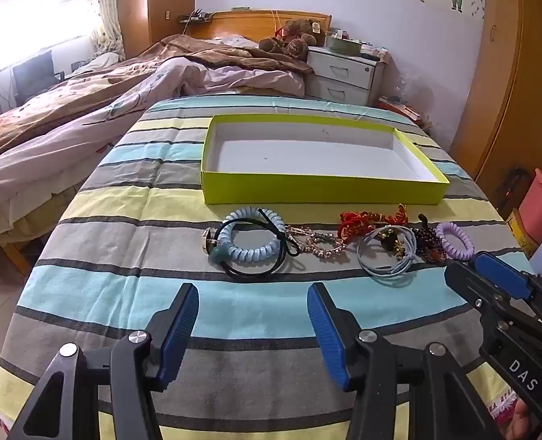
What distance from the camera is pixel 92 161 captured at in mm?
549

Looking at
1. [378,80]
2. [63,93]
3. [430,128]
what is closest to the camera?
[63,93]

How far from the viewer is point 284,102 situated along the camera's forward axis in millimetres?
460

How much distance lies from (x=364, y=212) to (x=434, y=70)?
5.547 ft

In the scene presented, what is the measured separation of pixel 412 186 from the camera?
234 mm

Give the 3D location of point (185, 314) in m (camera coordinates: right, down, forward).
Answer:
(-0.035, 0.039, 0.092)

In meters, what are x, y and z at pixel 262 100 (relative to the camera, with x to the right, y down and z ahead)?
(-0.015, -0.239, 0.456)

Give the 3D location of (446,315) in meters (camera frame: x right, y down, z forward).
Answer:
(0.144, 0.076, 0.153)

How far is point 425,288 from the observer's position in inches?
6.83

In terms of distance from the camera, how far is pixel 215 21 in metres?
1.692

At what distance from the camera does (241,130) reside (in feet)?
1.069

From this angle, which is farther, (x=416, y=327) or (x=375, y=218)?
(x=375, y=218)

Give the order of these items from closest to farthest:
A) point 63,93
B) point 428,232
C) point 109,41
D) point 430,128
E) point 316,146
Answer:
point 428,232 → point 316,146 → point 63,93 → point 430,128 → point 109,41

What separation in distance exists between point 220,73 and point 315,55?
0.606 metres

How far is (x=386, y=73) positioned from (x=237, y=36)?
1.236 m

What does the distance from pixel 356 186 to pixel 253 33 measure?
6.781ft

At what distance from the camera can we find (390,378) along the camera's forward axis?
5.6 cm

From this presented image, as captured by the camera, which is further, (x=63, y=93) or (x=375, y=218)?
(x=63, y=93)

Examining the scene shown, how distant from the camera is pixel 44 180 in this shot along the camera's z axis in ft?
1.369

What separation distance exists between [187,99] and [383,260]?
1.532ft

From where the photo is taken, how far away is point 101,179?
0.779 feet

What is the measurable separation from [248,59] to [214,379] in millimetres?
1401

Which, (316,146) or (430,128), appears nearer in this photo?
(316,146)
